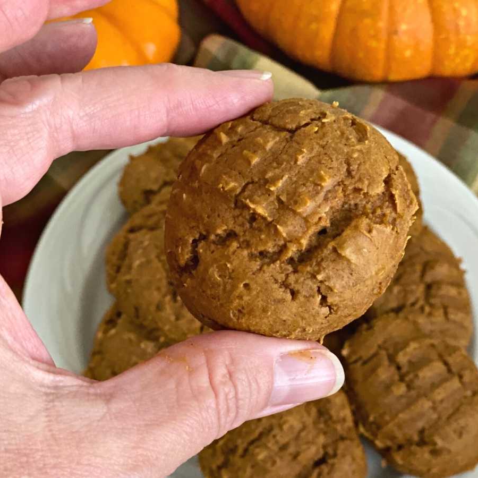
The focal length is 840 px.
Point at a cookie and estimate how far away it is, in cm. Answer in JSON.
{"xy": [287, 220], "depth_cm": 18.7}
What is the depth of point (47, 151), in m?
0.233
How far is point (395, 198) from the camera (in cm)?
19.2
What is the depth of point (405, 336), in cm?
26.3
